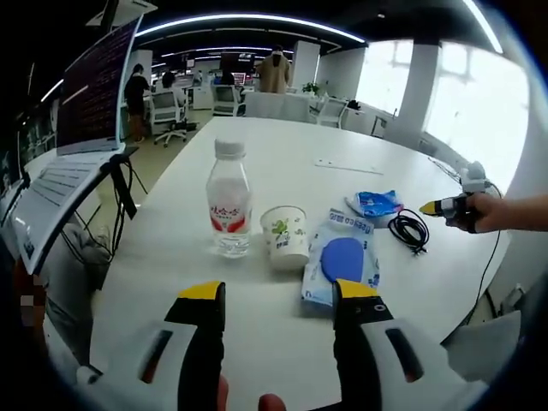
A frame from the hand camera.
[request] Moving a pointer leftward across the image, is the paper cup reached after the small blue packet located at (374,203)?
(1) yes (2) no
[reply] 1
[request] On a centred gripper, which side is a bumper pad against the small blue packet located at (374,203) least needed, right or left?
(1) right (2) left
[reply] 2
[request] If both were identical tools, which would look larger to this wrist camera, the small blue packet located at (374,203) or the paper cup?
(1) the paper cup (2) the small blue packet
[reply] 1
